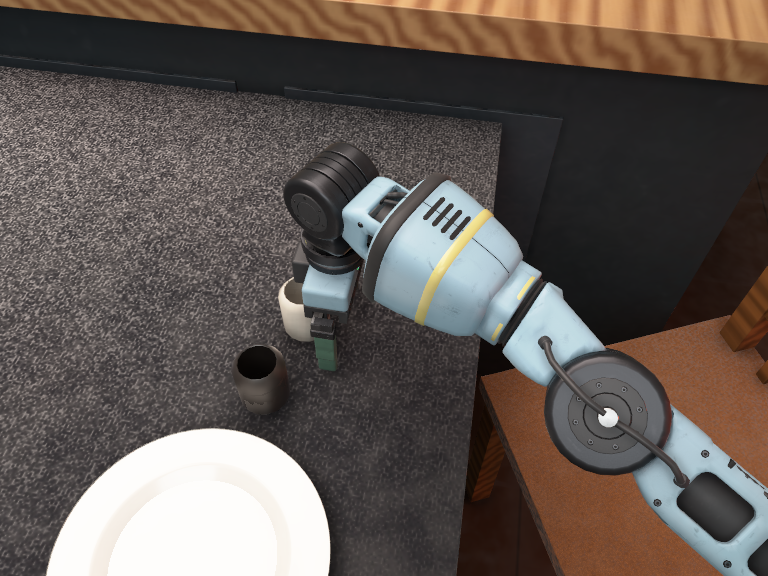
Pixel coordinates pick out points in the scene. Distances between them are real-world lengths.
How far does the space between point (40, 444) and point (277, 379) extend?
26.5 cm

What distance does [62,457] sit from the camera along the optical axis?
0.693 m

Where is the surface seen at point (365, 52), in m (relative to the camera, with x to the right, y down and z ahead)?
(-0.027, -0.350, 0.984)

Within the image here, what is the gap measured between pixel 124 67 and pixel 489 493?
1.086 meters

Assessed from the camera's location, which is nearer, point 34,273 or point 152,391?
point 152,391

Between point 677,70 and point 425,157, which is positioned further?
point 425,157

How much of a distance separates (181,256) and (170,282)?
4.4 cm

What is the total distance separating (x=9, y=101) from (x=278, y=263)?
1.878ft

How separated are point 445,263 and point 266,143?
55.5cm

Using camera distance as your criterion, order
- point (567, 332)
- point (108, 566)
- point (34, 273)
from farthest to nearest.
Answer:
point (34, 273) > point (108, 566) > point (567, 332)

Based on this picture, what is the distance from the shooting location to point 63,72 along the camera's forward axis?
110.7cm

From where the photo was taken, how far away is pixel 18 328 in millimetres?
793

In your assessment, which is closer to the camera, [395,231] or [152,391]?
[395,231]

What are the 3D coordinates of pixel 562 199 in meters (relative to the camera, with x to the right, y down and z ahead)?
(0.308, -0.153, 1.143)

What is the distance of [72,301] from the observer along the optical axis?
818 millimetres

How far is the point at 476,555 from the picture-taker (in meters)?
1.368

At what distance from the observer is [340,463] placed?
2.266 ft

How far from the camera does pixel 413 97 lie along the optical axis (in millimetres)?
1032

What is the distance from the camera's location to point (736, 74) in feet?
2.816

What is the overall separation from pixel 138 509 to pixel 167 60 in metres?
0.716

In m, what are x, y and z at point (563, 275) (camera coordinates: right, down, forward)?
(0.351, -0.024, 1.295)

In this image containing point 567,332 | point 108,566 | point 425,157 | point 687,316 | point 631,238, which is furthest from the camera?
point 687,316

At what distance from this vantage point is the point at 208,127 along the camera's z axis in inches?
40.31
